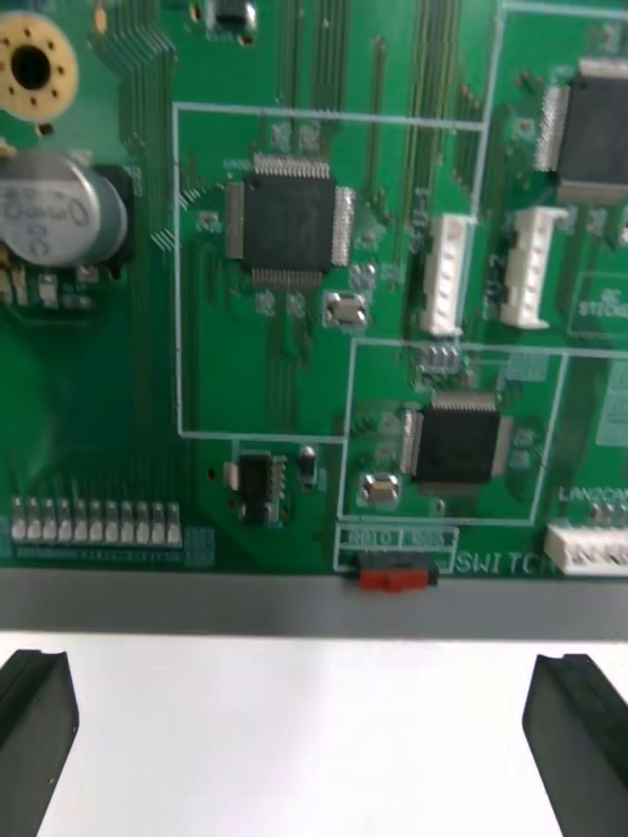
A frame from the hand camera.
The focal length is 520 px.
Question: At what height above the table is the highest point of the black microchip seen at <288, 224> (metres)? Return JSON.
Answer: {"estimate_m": 0.163}

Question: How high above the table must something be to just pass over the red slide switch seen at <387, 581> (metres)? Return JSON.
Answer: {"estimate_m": 0.163}

